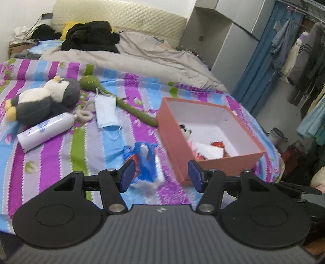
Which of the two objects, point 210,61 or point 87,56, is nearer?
point 87,56

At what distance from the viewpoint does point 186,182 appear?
0.411m

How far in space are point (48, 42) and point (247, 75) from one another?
2.998 m

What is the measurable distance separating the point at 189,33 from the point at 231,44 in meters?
0.662

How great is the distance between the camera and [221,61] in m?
2.015

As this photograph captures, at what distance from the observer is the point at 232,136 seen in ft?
2.187

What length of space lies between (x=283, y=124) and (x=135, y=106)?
7.762 ft

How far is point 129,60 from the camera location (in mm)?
832

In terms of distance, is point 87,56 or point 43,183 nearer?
point 43,183

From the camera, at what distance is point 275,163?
0.658m

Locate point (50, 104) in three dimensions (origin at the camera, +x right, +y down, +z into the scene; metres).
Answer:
(-0.397, -0.081, 0.427)

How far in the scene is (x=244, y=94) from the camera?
2.440 meters

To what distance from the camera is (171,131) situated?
49.7 cm

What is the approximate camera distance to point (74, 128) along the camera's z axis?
0.473m

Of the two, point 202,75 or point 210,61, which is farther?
point 210,61

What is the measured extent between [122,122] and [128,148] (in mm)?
144

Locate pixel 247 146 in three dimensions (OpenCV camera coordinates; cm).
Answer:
(36.4, 8.1, 57.7)
